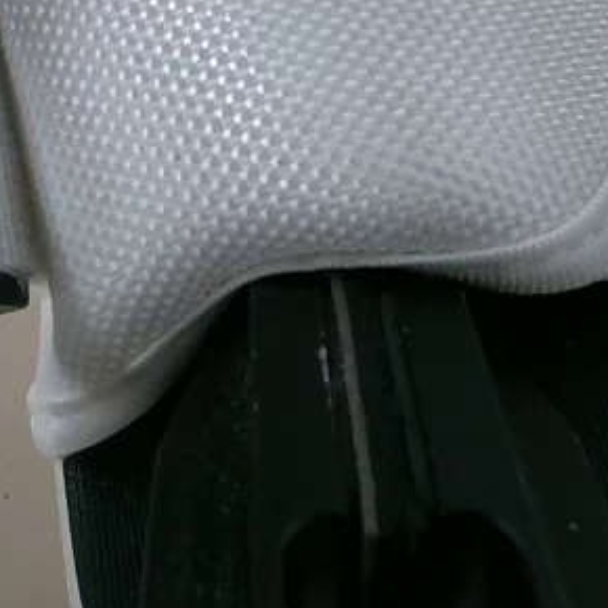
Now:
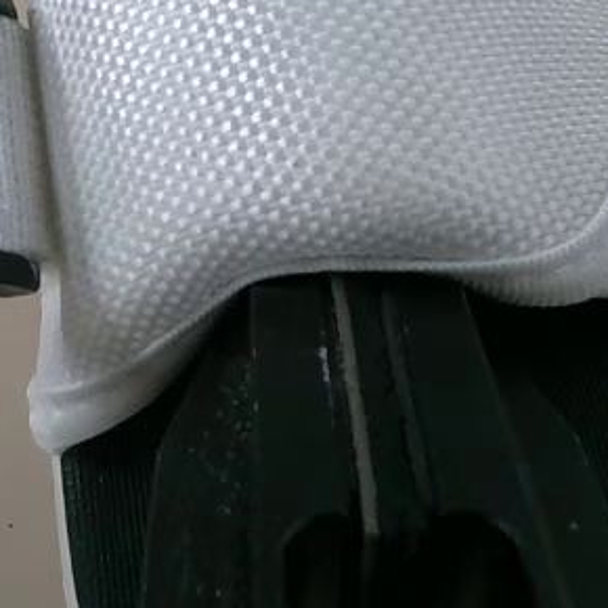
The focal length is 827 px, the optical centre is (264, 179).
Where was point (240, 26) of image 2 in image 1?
moved
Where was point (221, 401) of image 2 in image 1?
on the gripper
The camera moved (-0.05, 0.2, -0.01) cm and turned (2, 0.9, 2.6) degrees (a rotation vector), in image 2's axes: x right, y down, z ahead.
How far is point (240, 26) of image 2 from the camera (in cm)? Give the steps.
Match in image 1: it moved, so can't triangulate
Depth ≈ 7.2 cm
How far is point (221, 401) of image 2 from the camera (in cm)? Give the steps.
Match in image 1: it moves with the camera, so can't triangulate
Depth ≈ 6.6 cm
